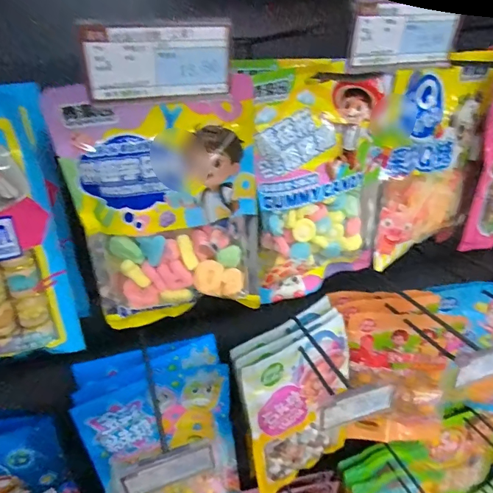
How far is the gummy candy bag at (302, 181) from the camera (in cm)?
42.7
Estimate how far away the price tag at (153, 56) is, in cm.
22.7
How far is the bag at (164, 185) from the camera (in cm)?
38.1
